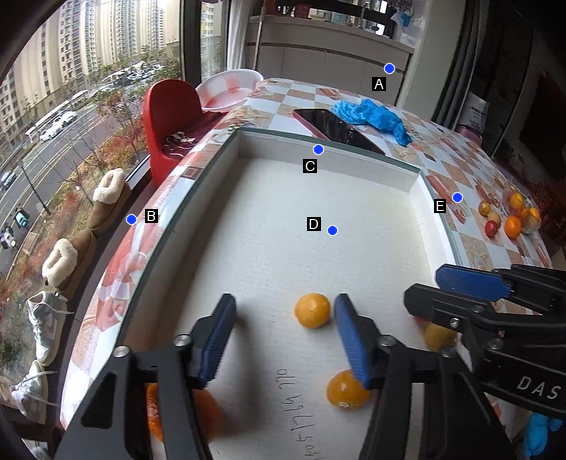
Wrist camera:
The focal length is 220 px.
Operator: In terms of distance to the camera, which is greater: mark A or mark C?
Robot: Mark A.
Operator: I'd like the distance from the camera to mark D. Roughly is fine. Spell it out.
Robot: Eighteen centimetres.
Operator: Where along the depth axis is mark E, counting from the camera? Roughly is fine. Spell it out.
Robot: Twenty-five centimetres.
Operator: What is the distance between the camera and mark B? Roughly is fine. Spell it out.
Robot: Seventy-one centimetres.
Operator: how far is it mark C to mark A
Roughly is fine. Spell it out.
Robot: One hundred fifty-six centimetres.
